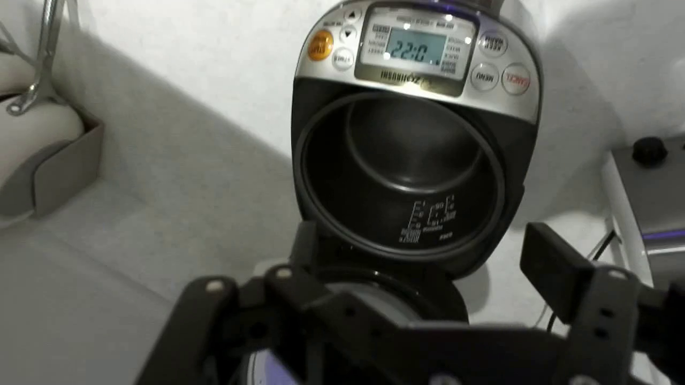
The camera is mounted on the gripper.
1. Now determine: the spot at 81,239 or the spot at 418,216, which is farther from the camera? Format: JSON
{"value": "spot at 81,239"}
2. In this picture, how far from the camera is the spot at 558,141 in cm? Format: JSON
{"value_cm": 49.2}
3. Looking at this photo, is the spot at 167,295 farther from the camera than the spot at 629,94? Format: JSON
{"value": true}
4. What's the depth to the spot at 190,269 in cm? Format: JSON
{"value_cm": 82.1}
